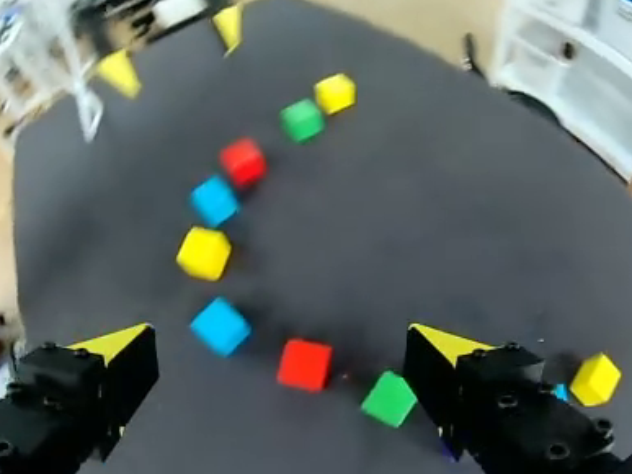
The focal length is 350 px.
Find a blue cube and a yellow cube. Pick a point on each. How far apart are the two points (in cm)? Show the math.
Blue cube: at (219, 326), depth ≈ 24.3 cm
Yellow cube: at (204, 252), depth ≈ 28.2 cm
Gap across the image ≈ 5.4 cm
Depth gap = 28.2 − 24.3 = 3.9 cm
Distance = √(gap across the image² + depth gap²) = √(5.4² + 3.9²) = 6.7 cm
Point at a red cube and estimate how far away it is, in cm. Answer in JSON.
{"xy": [306, 360], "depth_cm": 22.0}
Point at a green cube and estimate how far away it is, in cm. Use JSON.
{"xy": [389, 401], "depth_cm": 19.5}
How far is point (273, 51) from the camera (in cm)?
51.7
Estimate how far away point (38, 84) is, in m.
2.164
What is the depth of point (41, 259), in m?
0.337
